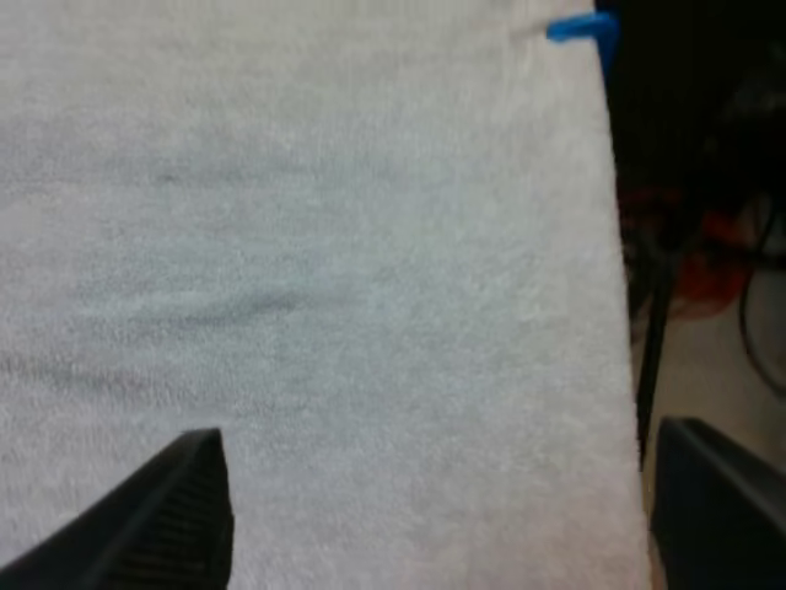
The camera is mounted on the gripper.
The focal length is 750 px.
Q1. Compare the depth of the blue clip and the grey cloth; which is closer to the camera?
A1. the grey cloth

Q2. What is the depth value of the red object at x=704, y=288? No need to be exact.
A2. around 1194 millimetres

